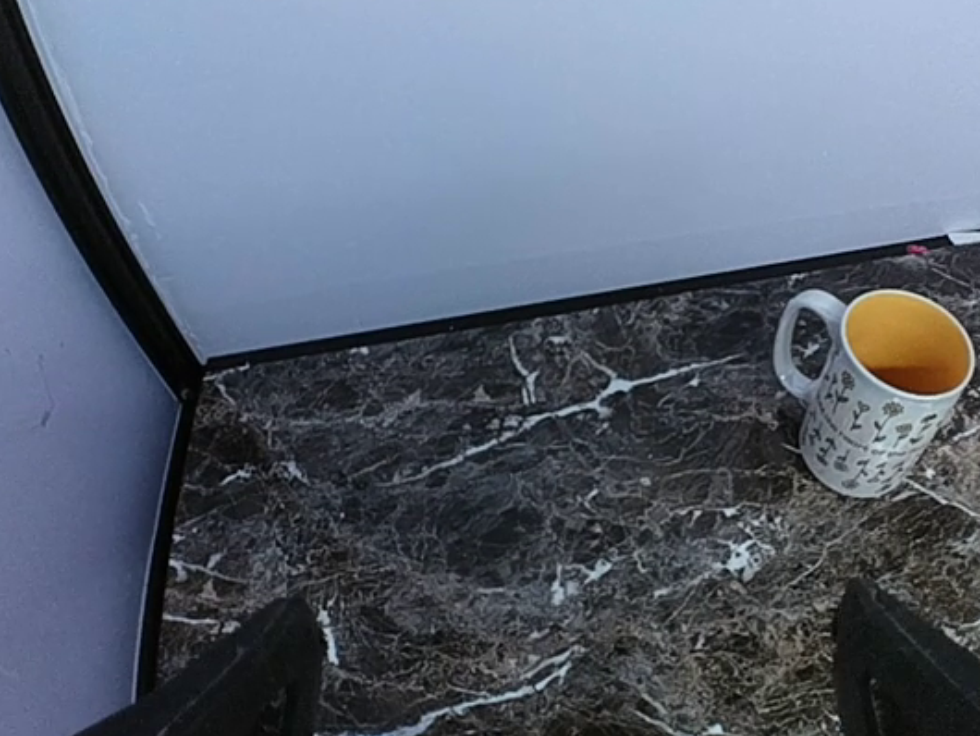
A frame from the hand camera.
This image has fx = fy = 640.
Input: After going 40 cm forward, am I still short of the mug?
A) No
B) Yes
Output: A
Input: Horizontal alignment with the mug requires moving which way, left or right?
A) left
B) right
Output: B
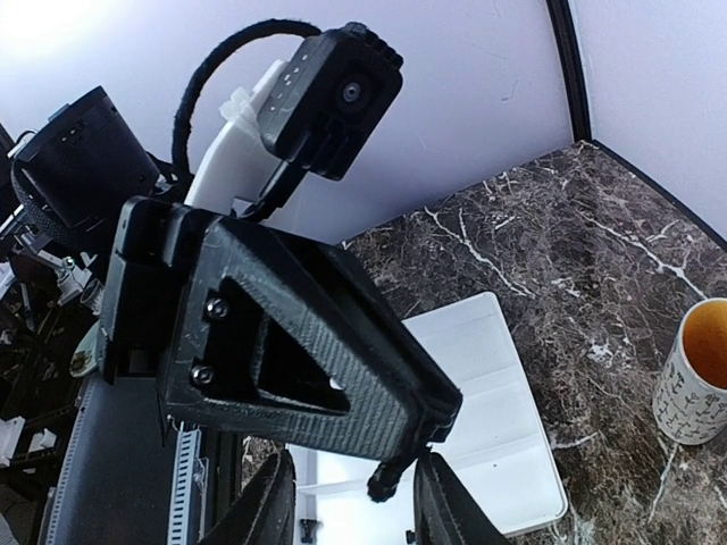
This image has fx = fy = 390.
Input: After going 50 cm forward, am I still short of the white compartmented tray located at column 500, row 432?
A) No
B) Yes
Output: A
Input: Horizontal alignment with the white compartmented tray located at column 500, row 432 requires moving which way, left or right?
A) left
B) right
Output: B
